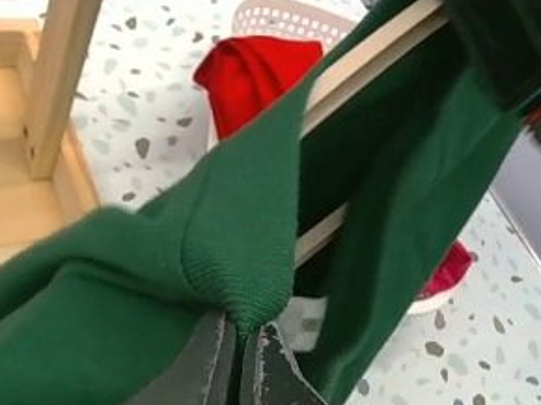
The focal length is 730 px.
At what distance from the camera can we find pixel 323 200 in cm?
23.8

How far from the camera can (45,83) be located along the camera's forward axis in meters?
0.545

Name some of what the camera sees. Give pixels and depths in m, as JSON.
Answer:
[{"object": "shirt", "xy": [254, 185], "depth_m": 0.165}, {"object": "t-shirt", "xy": [217, 226], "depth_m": 0.154}, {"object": "white basket", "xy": [282, 12], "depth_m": 0.778}]

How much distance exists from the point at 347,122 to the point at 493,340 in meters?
0.570

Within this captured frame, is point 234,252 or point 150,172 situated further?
point 150,172

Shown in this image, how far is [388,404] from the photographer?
0.644 m

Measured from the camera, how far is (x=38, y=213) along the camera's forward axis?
601mm

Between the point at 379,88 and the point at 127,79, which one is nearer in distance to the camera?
the point at 379,88

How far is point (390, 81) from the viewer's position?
23.5 cm

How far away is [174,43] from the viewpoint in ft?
2.572

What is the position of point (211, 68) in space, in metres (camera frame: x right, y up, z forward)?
(-0.049, 0.112, 0.611)

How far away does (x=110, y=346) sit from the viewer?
16.1cm

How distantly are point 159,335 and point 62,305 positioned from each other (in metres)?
0.027

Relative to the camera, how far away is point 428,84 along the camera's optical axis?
9.49 inches

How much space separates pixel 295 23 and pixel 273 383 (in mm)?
723

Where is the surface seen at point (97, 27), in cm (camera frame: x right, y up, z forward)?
(-17.8, 18.1, 75.5)

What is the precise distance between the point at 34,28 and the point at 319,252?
1.632ft
